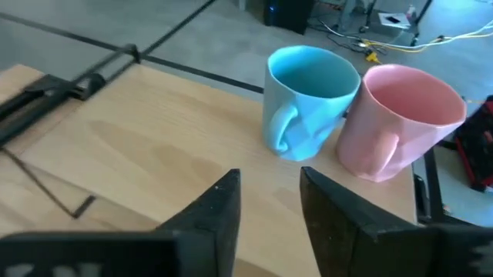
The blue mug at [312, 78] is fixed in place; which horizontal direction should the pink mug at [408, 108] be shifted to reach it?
Left

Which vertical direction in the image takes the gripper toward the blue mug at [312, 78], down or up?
Up

